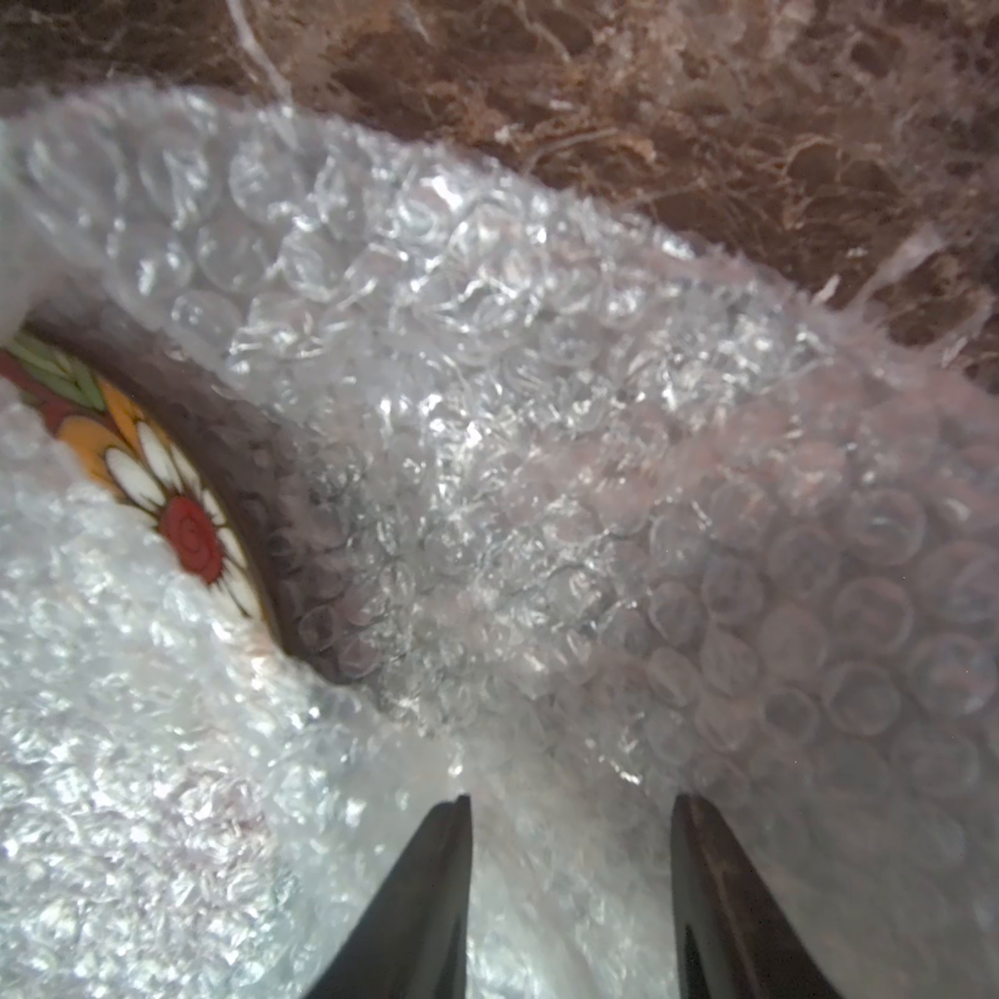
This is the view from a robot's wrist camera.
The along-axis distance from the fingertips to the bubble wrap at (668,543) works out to 1.4 in.
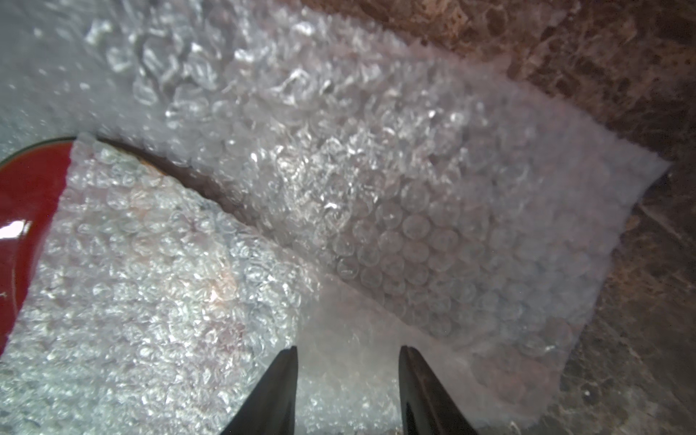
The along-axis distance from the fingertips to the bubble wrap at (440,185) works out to 1.8 in.
